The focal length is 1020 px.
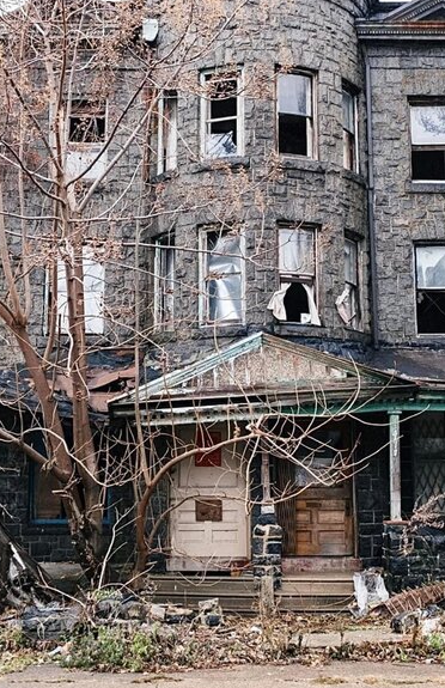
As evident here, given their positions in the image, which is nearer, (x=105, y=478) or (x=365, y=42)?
(x=105, y=478)

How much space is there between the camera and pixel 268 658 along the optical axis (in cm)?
1160

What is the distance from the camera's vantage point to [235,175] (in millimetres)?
18133

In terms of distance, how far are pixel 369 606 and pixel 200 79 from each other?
1015 centimetres

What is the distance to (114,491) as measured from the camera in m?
17.3

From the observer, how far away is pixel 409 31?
19.8 meters

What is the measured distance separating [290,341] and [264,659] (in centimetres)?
640

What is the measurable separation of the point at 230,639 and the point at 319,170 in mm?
9439

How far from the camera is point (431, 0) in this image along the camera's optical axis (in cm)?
1993

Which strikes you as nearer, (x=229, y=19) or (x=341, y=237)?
(x=229, y=19)

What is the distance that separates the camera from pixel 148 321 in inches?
756

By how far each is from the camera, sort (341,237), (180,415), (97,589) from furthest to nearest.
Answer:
(341,237) > (180,415) > (97,589)

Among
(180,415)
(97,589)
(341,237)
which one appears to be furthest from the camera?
(341,237)

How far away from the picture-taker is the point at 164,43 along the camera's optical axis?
1895cm

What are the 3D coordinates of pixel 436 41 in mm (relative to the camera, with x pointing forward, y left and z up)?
(19830, -4215, 5976)

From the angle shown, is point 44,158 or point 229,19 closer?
point 229,19

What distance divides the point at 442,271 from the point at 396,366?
2617mm

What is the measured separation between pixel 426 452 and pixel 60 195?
26.9ft

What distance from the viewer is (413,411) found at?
16.0 m

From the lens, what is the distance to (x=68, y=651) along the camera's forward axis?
38.7 feet

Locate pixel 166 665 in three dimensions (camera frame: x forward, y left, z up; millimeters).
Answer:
(11450, 616, -3572)

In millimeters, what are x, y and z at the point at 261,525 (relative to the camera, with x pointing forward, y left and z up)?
(15120, -576, -2683)

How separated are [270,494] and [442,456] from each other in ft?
12.4
